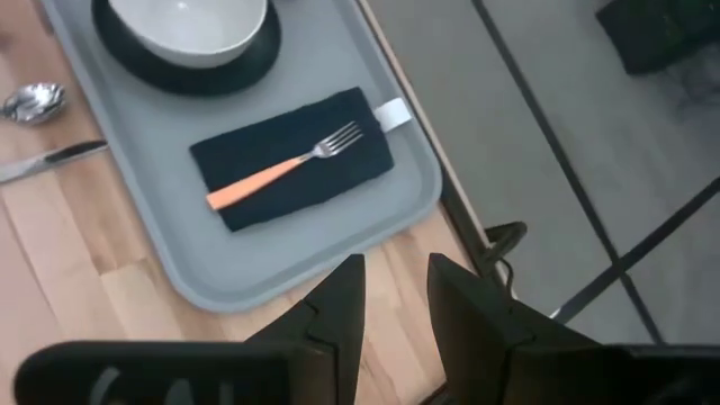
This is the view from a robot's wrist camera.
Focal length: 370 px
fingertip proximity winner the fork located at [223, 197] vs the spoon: the fork
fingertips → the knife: 0.420 m
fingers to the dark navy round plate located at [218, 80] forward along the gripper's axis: 0.335 m
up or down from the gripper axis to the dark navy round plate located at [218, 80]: up
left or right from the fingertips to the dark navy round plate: left
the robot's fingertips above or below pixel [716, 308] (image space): above
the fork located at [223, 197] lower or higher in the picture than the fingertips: higher
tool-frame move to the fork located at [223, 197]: 0.160 m to the left / 0.077 m down / 0.278 m forward
